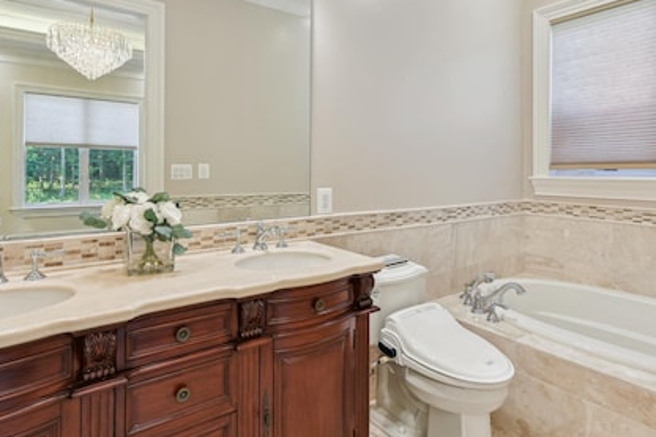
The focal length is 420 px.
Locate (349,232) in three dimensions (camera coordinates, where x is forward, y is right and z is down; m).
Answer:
(2.09, 0.11, 0.06)

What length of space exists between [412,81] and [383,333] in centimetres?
134

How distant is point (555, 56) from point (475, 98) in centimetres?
75

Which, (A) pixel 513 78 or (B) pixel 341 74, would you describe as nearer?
(B) pixel 341 74

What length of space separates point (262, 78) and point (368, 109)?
0.59 metres

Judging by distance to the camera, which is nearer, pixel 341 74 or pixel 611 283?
pixel 341 74

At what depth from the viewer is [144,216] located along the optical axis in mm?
1306

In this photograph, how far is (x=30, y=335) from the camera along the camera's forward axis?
90 centimetres

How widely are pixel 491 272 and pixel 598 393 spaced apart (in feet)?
3.70

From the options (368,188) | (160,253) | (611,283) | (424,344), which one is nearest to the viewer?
(160,253)

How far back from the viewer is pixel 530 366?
6.35 feet

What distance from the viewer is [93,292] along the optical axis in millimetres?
1158

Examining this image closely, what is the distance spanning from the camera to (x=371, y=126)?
7.00ft

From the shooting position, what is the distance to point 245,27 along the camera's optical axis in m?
1.76

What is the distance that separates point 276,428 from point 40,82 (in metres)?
1.35

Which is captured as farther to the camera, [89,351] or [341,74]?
[341,74]

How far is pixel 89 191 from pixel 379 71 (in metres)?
1.44

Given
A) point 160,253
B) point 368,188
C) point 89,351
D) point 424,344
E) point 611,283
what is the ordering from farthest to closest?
point 611,283
point 368,188
point 424,344
point 160,253
point 89,351

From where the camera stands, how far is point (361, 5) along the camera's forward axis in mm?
2016

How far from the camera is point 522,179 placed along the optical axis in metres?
2.97

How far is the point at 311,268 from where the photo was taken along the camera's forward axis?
55.7 inches

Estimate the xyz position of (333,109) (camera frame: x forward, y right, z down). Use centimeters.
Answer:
(199, 3, -54)

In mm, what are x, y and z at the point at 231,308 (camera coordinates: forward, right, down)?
(1239, -275, 249)
